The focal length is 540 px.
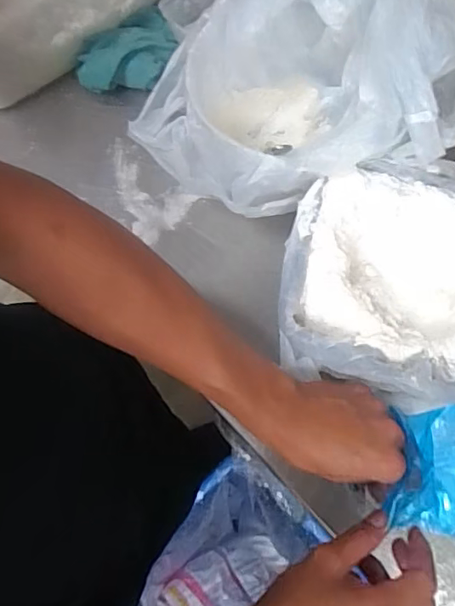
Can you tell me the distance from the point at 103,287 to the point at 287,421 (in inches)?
7.09

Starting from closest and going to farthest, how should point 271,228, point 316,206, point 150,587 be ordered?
point 316,206 → point 271,228 → point 150,587

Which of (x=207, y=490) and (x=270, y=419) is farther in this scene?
(x=207, y=490)

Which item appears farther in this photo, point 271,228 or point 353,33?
point 271,228

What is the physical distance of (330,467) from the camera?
447 mm

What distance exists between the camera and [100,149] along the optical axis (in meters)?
0.65

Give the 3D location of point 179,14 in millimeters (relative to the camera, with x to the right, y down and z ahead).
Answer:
(-60, -367, 647)

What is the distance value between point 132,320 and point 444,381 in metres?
0.26

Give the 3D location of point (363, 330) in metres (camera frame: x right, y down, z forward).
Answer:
(0.119, 0.021, 0.468)

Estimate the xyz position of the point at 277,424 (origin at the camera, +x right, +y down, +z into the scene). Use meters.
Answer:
(0.040, 0.092, 0.437)

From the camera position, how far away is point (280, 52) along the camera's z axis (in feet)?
1.92

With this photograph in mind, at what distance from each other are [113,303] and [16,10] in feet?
1.30

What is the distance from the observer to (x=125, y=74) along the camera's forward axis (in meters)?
0.65

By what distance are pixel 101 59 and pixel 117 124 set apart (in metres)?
0.08

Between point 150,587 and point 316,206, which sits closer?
point 316,206

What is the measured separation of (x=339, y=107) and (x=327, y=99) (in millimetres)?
17

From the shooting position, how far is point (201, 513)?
0.85m

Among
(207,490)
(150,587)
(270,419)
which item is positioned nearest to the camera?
(270,419)

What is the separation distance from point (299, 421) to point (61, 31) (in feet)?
1.70

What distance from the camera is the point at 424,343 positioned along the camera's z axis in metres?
0.47

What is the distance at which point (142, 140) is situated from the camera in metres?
0.60

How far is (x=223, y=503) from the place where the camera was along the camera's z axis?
0.91 m

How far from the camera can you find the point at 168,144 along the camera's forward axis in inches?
23.97
